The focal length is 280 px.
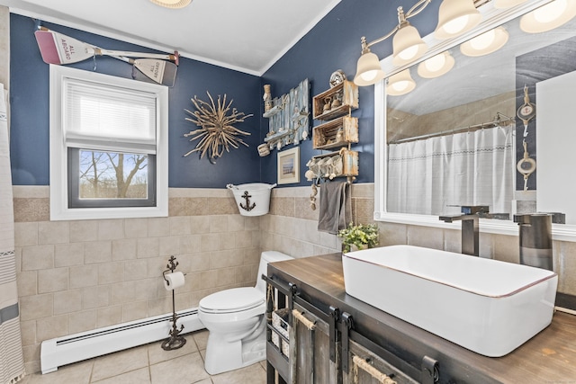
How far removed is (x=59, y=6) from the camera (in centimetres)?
197

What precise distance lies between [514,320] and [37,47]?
123 inches

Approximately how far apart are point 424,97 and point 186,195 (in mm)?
2108

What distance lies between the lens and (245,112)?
9.57ft

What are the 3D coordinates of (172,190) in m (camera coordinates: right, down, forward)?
(-1.07, -0.02, 2.54)

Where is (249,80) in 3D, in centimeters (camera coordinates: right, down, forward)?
(-41, -119, 295)

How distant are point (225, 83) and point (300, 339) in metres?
2.47

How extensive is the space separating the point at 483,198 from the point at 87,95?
9.16ft

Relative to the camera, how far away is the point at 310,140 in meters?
2.21

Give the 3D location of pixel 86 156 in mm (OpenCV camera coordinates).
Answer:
(-1651, -295, 2268)

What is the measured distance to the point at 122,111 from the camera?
238cm

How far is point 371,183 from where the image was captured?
1.65 meters

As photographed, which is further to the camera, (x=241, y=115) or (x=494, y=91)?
(x=241, y=115)

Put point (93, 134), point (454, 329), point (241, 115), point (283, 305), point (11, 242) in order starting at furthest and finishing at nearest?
point (241, 115)
point (93, 134)
point (11, 242)
point (283, 305)
point (454, 329)

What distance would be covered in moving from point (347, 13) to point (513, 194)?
149 cm

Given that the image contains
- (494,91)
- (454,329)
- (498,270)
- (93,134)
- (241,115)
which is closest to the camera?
(454,329)

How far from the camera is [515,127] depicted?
3.43 ft

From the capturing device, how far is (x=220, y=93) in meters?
2.79

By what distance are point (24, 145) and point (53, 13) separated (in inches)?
39.3

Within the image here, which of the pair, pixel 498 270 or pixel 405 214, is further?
pixel 405 214

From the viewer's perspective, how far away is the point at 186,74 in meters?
2.62

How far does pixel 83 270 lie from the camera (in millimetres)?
2199

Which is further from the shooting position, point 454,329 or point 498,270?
point 498,270
